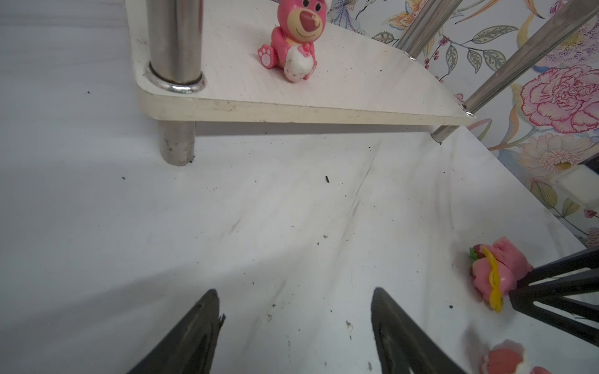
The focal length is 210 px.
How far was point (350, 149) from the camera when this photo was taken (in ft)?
0.90

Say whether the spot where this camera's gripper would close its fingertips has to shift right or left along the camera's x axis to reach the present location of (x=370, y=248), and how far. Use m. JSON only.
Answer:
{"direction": "right", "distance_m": 0.070}

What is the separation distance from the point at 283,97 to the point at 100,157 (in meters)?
0.13

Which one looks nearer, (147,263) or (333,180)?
(147,263)

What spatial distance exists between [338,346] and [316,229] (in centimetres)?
7.8

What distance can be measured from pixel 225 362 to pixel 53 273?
0.315 ft

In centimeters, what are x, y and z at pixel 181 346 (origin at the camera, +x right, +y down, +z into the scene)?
(-3.6, 4.8, 6.5)

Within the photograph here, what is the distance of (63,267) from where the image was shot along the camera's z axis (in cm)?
10.7

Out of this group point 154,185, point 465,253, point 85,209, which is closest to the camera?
point 85,209

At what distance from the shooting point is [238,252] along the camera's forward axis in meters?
0.15

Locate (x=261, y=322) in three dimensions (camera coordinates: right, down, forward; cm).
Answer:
(-2.1, 8.1, 12.9)

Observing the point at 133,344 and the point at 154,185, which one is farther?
the point at 154,185

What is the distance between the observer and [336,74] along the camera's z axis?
0.23 meters

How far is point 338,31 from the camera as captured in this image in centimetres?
32.2

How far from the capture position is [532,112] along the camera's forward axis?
1.697ft

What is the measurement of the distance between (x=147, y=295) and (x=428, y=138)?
473 mm

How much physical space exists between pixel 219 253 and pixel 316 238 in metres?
0.08

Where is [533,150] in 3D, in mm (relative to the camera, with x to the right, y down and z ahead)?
(592, -72, 522)

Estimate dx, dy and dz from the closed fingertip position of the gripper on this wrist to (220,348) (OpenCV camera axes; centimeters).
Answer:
(-4.1, 3.4, 2.0)

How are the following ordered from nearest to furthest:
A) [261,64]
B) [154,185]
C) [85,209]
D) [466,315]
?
1. [85,209]
2. [154,185]
3. [261,64]
4. [466,315]

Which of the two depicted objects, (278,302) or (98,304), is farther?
(278,302)

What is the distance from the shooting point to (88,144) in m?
0.14

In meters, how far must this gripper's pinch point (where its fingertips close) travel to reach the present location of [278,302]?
0.05

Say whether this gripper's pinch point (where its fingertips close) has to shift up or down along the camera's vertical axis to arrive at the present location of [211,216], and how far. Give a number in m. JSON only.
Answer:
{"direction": "up", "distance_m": 0.027}

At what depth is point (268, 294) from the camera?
13.9 cm

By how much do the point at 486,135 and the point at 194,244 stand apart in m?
0.77

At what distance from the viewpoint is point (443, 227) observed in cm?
26.3
